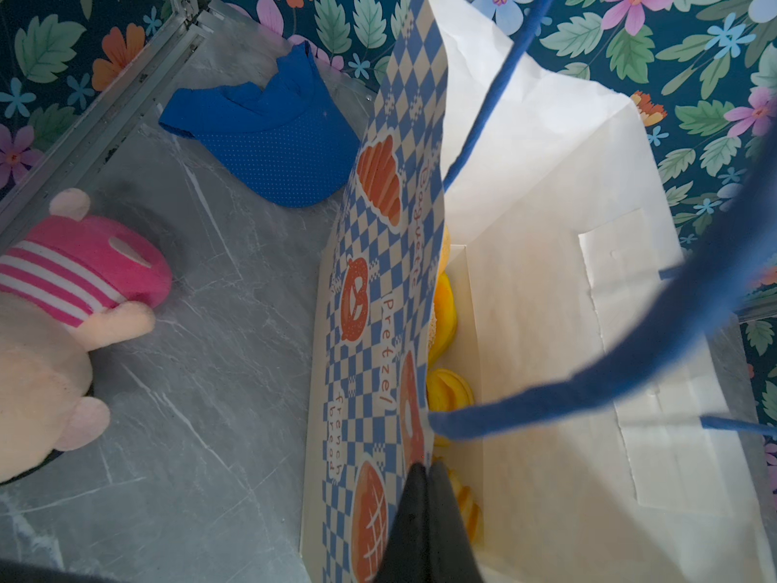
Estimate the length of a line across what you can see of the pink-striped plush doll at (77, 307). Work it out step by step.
Actual size ≈ 17.6 cm
Edges: (77, 189), (77, 447)
Size in pixels = 447 - 189 = 258 px
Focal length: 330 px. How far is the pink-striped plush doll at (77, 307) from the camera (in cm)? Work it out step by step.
Distance from the camera = focal length · actual size / size in pixels = 330 · 17.6 / 258 = 22.5 cm
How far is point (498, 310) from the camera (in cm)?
29.2
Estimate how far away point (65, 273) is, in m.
0.22
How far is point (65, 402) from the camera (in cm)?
20.9
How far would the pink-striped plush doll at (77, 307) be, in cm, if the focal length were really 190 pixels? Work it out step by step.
Distance from the camera = focal length · actual size / size in pixels = 190 · 17.6 / 258 = 13.0 cm
